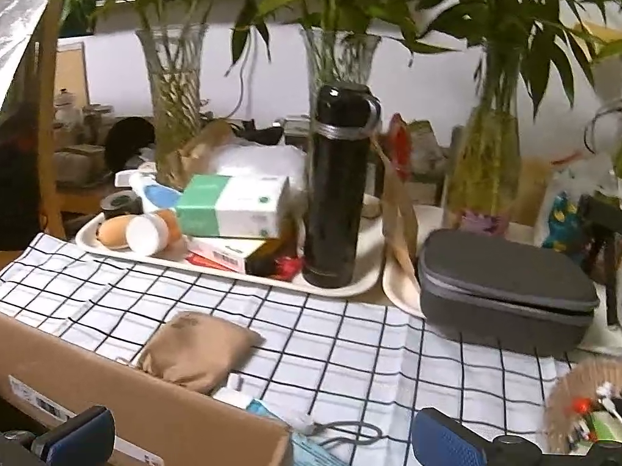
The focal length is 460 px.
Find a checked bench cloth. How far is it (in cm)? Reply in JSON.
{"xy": [333, 329], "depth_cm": 50.3}
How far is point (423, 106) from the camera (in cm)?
98.3
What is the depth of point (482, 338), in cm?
46.2
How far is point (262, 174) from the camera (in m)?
0.629
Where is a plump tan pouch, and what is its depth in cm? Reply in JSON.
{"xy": [199, 353], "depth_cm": 45.2}
